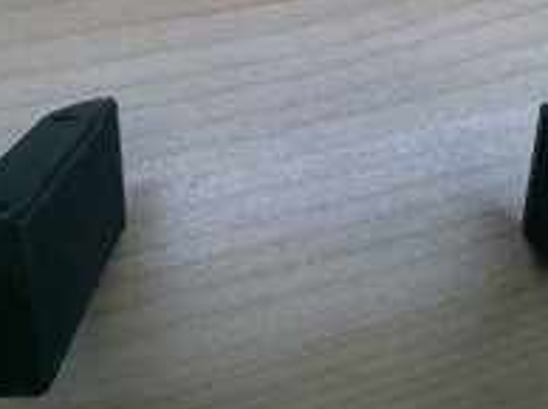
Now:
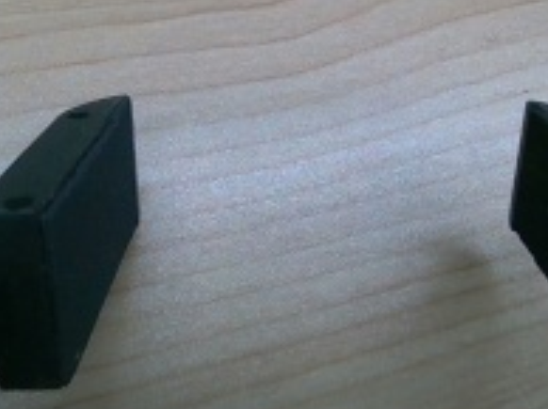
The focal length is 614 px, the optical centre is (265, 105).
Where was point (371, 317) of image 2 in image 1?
[386, 213]
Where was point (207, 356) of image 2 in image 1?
[227, 245]
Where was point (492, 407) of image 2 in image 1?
[506, 298]
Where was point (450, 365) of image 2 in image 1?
[464, 258]
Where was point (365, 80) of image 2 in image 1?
out of view
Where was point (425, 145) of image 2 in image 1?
[444, 56]
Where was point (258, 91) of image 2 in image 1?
[280, 11]
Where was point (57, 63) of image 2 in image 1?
out of view
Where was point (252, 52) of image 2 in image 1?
out of view
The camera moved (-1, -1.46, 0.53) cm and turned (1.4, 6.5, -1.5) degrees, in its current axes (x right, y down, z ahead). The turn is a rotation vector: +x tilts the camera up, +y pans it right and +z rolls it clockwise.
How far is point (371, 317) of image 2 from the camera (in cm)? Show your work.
In image 1: (386, 213)
Lens distortion: small
With the camera's turn undone = (386, 213) rotated by (-1.4, -6.5, 1.5) degrees = (312, 229)
Parallax in y = 229 - 317 = -88 px
Pixels from centre = 229 - 105 = 124 px
Depth = (focal length * move down - pixels from centre * move ahead) / parallax = (614 * (-1.46) - 124 * 0.53) / (-88) = (-896.44 - 65.72) / (-88) = -962.16 / (-88) = 10.9 cm
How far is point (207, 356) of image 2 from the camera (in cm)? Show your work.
In image 1: (227, 245)
Lens distortion: small
With the camera's turn undone = (227, 245) rotated by (-1.4, -6.5, 1.5) degrees = (152, 261)
Parallax in y = 261 - 356 = -95 px
Pixels from centre = 261 - 105 = 156 px
Depth = (focal length * move down - pixels from centre * move ahead) / parallax = (614 * (-1.46) - 156 * 0.53) / (-95) = (-896.44 - 82.68) / (-95) = -979.12 / (-95) = 10.3 cm
